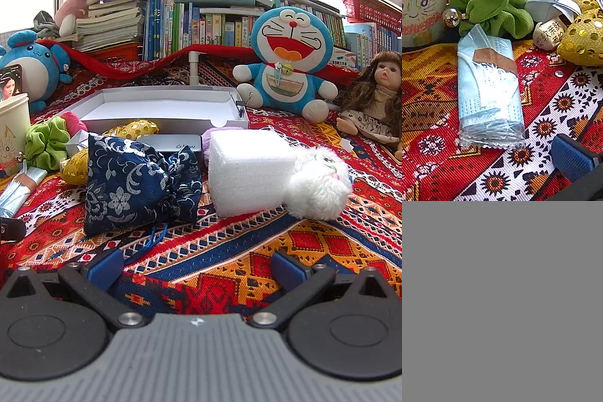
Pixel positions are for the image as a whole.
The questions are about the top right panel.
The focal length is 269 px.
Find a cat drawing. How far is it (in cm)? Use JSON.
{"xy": [412, 3], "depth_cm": 17.9}
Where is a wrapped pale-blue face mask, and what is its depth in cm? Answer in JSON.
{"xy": [490, 90], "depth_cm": 16.2}
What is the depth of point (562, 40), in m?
0.190
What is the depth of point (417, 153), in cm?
14.6
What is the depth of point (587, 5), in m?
0.205
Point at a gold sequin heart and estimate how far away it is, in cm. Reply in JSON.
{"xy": [600, 25], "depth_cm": 17.7}
